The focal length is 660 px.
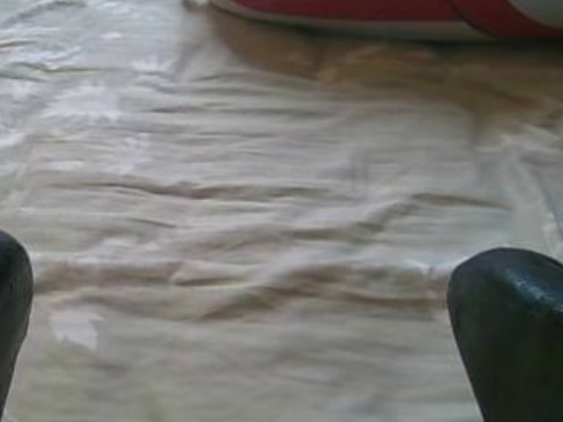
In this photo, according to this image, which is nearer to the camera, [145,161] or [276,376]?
[276,376]

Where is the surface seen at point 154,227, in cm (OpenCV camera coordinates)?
(-9.6, 1.3, 47.6)

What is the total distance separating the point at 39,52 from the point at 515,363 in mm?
709

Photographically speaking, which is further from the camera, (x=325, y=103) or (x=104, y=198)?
(x=325, y=103)

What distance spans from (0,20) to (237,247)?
1.627 ft

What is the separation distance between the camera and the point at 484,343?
96 millimetres

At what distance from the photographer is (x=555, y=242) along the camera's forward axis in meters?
0.51

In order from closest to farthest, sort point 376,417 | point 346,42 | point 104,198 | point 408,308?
point 376,417
point 408,308
point 104,198
point 346,42

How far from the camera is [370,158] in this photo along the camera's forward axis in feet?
1.91

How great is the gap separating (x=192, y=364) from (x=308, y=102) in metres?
0.35

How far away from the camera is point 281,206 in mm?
512

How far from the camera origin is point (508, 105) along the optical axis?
0.68 m

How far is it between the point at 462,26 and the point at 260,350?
0.50 metres

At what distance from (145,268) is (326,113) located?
27.6 centimetres

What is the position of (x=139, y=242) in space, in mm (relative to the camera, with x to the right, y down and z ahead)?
(-104, 23, 461)

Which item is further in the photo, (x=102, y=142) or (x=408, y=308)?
(x=102, y=142)

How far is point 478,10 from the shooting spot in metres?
0.72

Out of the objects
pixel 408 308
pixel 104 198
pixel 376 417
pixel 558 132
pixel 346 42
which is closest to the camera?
pixel 376 417

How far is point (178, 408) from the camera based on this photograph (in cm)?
35.2

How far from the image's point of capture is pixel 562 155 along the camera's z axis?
1.989ft

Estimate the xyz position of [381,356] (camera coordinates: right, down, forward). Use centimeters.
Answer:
(5.9, 8.9, 40.0)

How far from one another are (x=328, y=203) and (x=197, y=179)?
0.354 feet

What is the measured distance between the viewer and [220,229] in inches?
18.99
